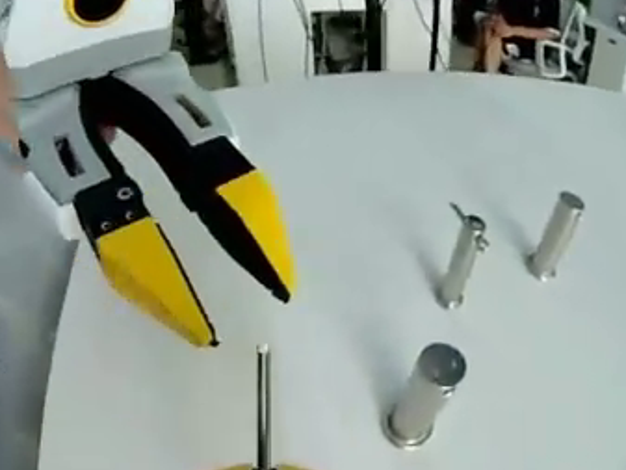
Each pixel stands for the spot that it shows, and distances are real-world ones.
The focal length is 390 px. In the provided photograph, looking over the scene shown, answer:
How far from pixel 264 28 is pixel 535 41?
148.7cm

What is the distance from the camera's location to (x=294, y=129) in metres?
0.410

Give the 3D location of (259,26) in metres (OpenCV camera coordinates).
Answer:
(-0.214, -1.010, 1.693)

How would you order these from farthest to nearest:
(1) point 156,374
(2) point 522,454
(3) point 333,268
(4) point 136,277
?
(3) point 333,268 > (1) point 156,374 > (2) point 522,454 > (4) point 136,277

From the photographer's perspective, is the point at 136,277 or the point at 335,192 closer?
the point at 136,277

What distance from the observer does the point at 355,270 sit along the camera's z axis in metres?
0.255

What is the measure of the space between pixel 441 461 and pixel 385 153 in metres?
0.278

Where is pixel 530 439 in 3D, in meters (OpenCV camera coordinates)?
(0.121, 0.100, 0.165)

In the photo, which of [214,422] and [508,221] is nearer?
[214,422]

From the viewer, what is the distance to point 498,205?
310 millimetres

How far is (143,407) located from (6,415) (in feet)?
0.399

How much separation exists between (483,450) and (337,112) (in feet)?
1.230

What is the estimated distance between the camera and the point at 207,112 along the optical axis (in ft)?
0.515

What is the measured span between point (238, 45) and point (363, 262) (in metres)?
1.870

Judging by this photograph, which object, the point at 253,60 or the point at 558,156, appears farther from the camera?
the point at 253,60

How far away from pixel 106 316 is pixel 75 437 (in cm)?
8.5

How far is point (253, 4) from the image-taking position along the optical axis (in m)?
1.666

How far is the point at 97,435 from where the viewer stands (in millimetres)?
164

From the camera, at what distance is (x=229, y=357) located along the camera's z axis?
205 mm

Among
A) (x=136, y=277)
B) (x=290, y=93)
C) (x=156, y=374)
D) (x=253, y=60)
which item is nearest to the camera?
(x=136, y=277)

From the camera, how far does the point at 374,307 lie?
0.232 metres

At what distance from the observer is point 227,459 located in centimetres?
16.1

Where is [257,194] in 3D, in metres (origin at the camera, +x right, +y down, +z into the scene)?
(-0.020, -0.015, 0.141)
